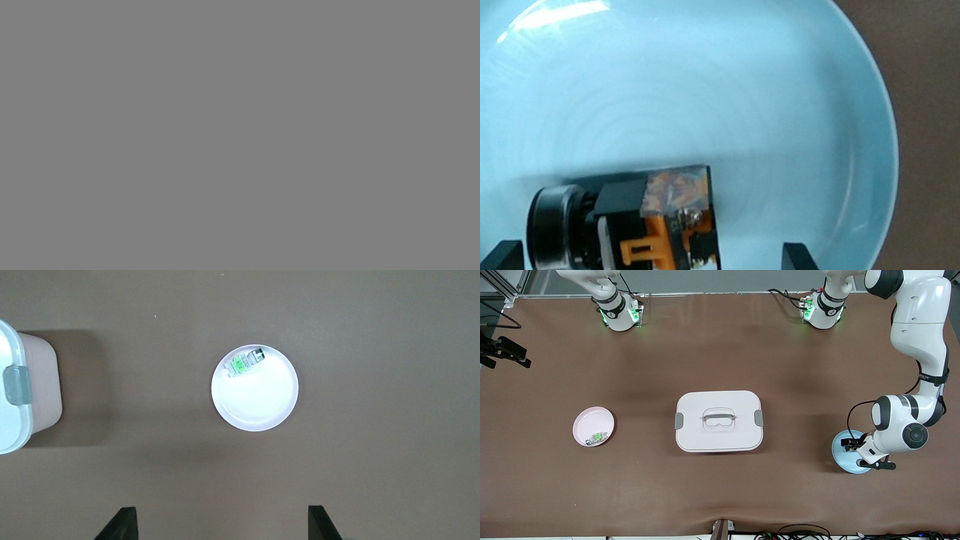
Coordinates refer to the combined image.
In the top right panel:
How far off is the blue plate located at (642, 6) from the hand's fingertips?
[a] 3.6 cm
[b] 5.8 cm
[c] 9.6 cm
[c]
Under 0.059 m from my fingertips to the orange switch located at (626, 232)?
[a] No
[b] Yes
[b]
